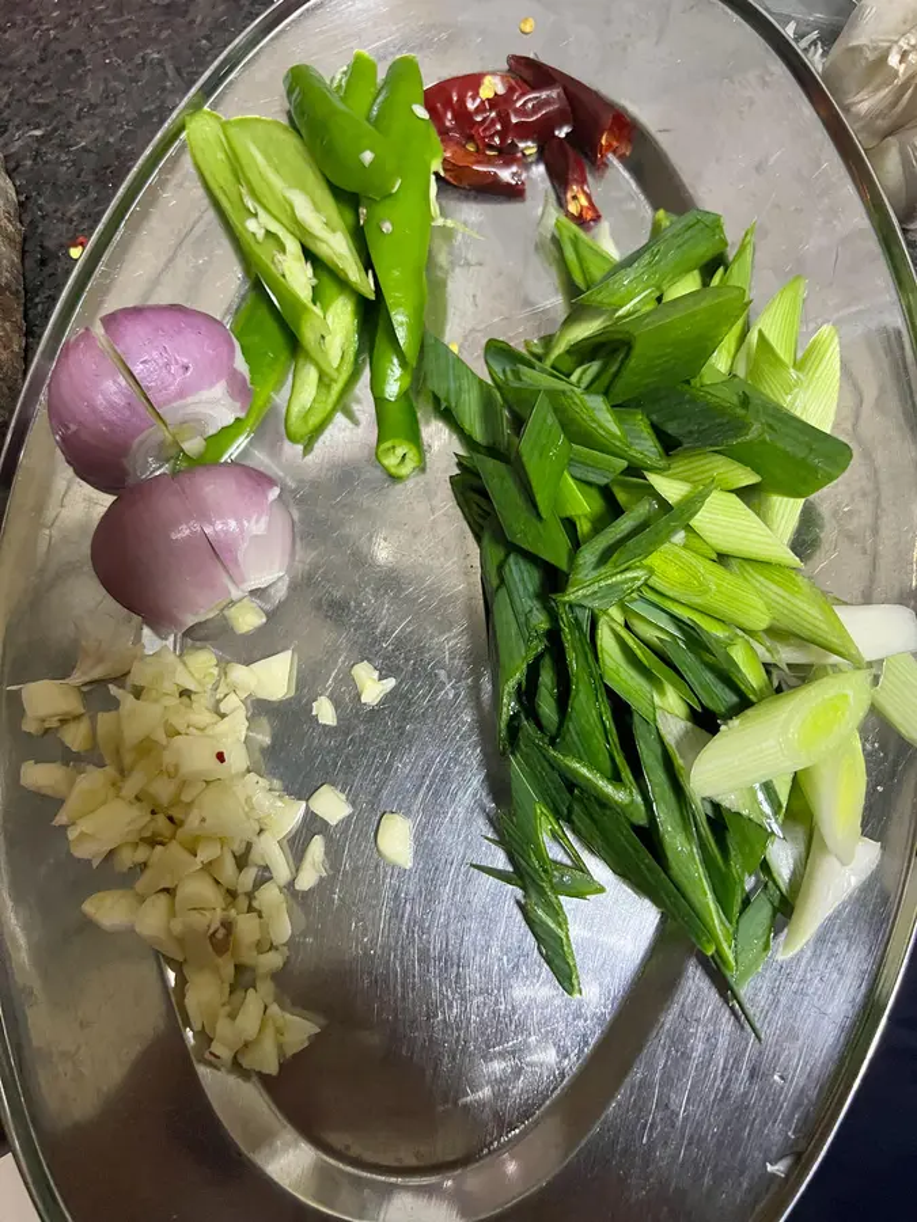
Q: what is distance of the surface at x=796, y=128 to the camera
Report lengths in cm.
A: 32.9 cm
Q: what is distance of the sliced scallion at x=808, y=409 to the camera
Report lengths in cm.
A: 29.7 cm
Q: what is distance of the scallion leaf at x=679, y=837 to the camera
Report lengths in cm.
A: 27.8 cm
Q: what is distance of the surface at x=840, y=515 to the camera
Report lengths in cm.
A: 31.5 cm
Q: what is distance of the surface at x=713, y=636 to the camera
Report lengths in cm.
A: 28.1 cm
